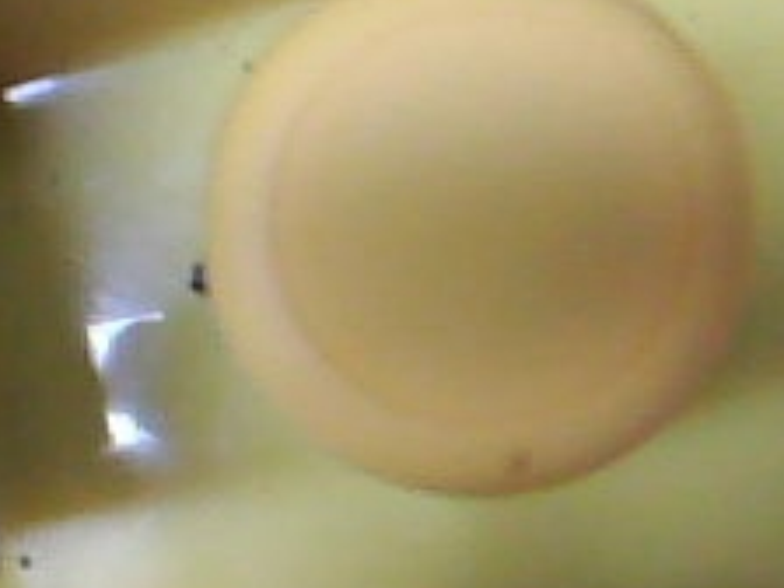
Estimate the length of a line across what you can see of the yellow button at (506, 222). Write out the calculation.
Real size ≈ 3.7 cm
Opposite edges: (211, 222), (750, 222)
Size in the image = 750 - 211 = 539 px
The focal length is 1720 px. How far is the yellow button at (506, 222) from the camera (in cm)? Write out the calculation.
Distance = focal length * real size / size in the image = 1720 * 3.7 / 539 = 11.8 cm
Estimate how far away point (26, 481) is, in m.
0.193
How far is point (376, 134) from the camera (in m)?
0.117
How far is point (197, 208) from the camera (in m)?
0.196
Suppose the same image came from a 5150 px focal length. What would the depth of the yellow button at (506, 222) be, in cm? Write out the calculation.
Distance = focal length * real size / size in the image = 5150 * 3.7 / 539 = 35.4 cm
